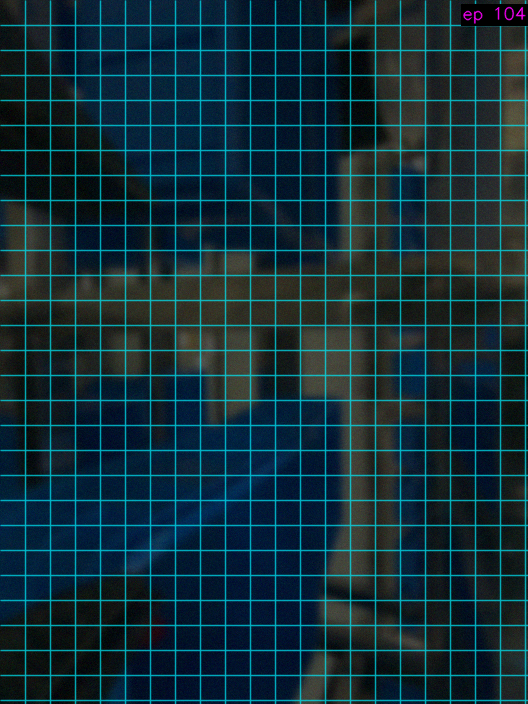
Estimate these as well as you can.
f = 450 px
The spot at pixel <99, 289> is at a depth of 36.2 centimetres.
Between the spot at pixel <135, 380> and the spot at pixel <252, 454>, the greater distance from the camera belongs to the spot at pixel <135, 380>.
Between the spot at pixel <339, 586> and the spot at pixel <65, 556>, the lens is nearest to the spot at pixel <65, 556>.
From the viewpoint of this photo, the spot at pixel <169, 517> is 32.1 centimetres away.
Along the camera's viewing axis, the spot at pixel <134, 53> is 41.6 centimetres out.
